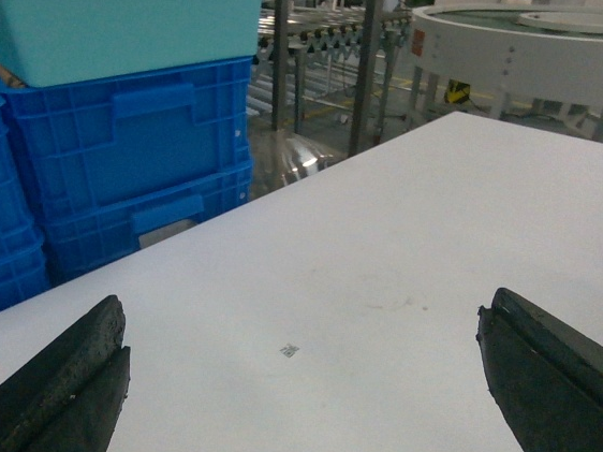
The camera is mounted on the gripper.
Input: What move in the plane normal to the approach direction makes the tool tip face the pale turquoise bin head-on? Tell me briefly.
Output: Approximately 220mm to the left and 11mm up.
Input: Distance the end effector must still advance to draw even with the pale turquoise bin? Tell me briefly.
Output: 388mm or so.
